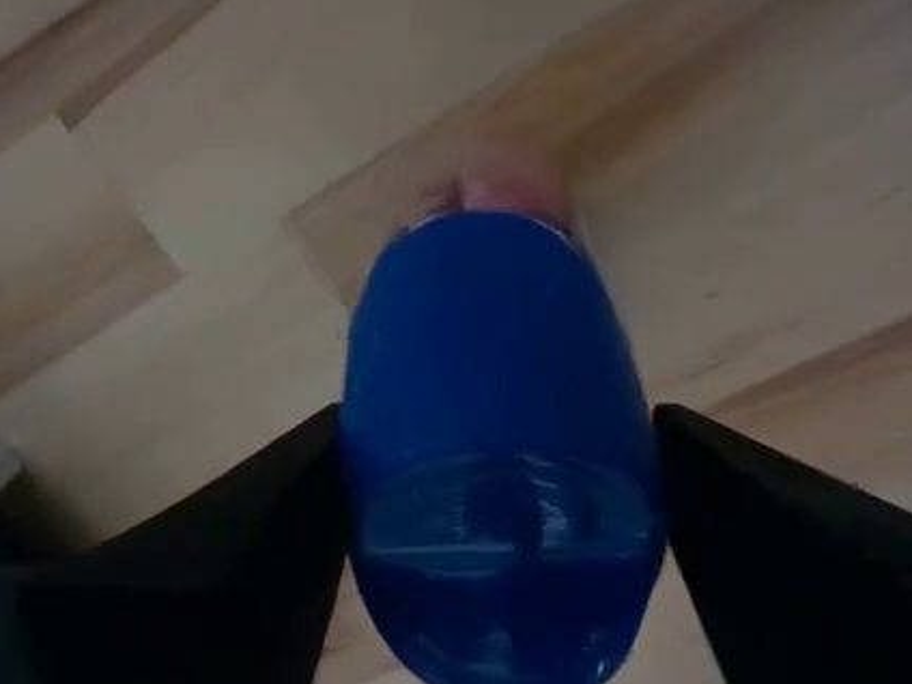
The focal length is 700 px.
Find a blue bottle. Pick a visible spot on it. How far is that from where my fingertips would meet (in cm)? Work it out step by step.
Where the fingertips would meet: at (512, 442), depth ~ 11.0 cm
Blue bottle: at (497, 433), depth ~ 8.2 cm
Ahead = object depth - fingertip depth = 8.2 - 11.0 = -2.8 cm
Right of the fingertips ~ -0.4 cm
Down from the fingertips ~ -0.6 cm
Total distance = sqrt(ahead**2 + right**2 + down**2) = sqrt((-2.8)**2 + (-0.4)**2 + (-0.6)**2) = 2.9 cm
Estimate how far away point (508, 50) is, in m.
0.142
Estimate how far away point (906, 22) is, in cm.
13.4
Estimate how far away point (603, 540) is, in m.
0.085
